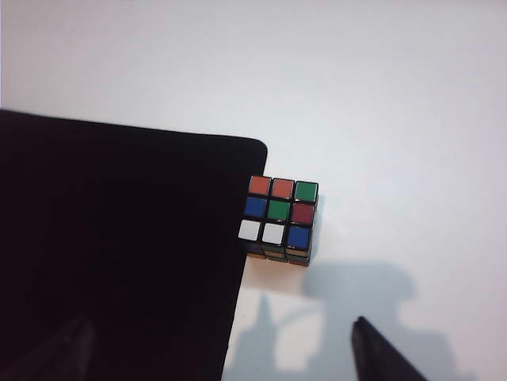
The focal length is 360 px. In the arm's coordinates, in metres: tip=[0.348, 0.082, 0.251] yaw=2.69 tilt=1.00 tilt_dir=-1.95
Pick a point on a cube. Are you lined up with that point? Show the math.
Cube: at (279, 217)
Going straight down, the gripper lands at: (277, 352)
Gap right in the picture: about 0.004 m
Gap up in the picture: about 0.094 m
Picture right, in the arm's axes = (cos(yaw), sin(yaw)) = (cos(2.69), sin(2.69)) = (-0.900, 0.436)
Picture up, in the arm's axes = (-sin(yaw), cos(yaw)) = (-0.436, -0.900)
Move = gap right * picture right + gap up * picture up = 0.004 * (-0.900, 0.436) + 0.094 * (-0.436, -0.900) = (-0.045, -0.083) m
Target = tip + move = (0.348, 0.082) + (-0.045, -0.083) = (0.303, -0.001) m
Length of the move = sqrt((-0.045)^2 + (-0.083)^2) = 0.094 m
Lined up (within 0.02 m)? 0.094 >= 0.02, so no
